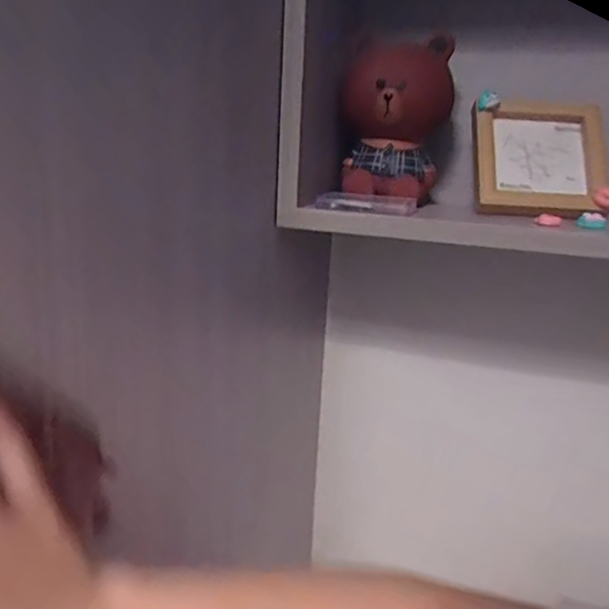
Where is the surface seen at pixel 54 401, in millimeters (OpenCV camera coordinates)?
(-113, 44, 264)

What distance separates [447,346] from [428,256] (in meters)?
0.212

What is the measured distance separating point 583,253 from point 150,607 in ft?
1.240

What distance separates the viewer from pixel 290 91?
497mm

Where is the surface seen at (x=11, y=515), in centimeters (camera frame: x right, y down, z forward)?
(-11.7, 8.4, 23.4)

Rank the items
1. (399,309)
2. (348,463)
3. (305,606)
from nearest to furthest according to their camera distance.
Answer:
(305,606), (399,309), (348,463)

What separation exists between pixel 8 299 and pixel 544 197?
1.515 ft

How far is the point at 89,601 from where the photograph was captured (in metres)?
0.258

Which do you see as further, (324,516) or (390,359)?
(324,516)

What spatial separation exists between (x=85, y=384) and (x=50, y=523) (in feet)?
0.223

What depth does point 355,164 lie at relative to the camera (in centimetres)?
59.9

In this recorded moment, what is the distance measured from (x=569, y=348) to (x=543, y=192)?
18.4 cm

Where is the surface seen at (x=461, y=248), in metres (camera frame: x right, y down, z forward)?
(0.130, -0.047, 0.485)

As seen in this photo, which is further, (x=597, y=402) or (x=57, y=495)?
(x=597, y=402)

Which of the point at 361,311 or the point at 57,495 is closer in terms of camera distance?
the point at 57,495

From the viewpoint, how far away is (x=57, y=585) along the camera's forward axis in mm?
248

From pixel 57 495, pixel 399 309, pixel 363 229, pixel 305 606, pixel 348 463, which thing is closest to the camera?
pixel 57 495

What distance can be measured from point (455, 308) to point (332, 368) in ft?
0.619

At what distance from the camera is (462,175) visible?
2.148ft

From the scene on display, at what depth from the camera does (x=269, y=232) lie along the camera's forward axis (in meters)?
0.514

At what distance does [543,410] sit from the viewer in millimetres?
696

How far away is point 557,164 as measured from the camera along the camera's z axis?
549 millimetres

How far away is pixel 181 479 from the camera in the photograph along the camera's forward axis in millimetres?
402
